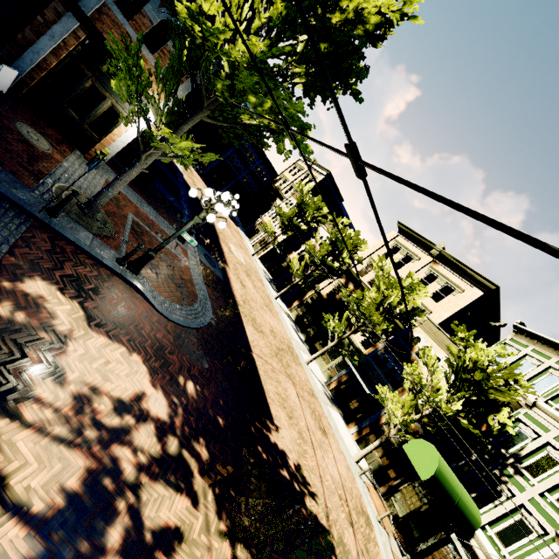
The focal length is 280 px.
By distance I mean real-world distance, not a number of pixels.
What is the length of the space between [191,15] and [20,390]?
21.8 ft

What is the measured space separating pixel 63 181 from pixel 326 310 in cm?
2349

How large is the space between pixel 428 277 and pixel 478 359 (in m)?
11.6

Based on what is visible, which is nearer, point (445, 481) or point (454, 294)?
point (445, 481)

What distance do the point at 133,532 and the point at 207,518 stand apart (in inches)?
68.7

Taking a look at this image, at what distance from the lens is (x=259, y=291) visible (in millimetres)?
24234

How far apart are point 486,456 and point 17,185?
2247 cm

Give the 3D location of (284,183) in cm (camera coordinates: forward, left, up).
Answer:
(4559, -78, 1560)

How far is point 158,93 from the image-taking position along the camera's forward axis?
7.59 m

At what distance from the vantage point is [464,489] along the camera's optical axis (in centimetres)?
1304

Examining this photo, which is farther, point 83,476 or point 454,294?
point 454,294

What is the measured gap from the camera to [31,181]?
7.02 m

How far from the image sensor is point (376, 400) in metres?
19.2

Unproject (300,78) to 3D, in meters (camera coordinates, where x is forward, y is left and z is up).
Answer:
(7.34, -0.56, 5.29)

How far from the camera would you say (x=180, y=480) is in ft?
18.0

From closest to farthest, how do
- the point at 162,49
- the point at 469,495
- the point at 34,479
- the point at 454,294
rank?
the point at 34,479, the point at 162,49, the point at 469,495, the point at 454,294

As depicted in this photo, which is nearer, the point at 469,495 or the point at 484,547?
the point at 484,547

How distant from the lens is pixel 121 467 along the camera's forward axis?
4652 millimetres

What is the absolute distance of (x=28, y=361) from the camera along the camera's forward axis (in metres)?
4.42

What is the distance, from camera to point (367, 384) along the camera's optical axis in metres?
21.2

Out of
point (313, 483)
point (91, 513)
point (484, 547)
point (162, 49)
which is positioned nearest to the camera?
point (91, 513)

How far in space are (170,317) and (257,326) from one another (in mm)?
8403

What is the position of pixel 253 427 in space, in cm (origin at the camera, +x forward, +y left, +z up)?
(919, 85, -487)
